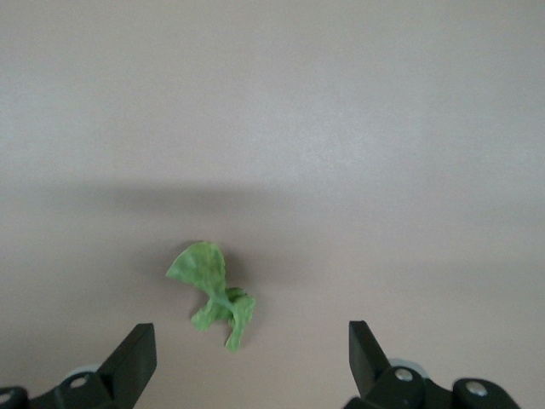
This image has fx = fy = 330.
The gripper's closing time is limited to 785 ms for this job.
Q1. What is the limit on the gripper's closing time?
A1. 785 ms

Q2. Work out how far the lettuce at x=241, y=316 is from the camera's viewpoint. Measure in centimeters. Roughly is fine. Say it as you would aloud.
A2. thirty-six centimetres

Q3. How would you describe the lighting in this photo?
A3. Dim and soft, with diffuse shadows

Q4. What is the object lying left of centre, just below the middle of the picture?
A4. A crumpled green leaf, like lettuce

Q5. What's the camera depth reading for point x=344, y=222 in centimeters? Roughly is fine. Say it as you would aloud.
A5. thirty-six centimetres

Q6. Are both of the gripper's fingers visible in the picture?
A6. Yes, both fingers are visible.

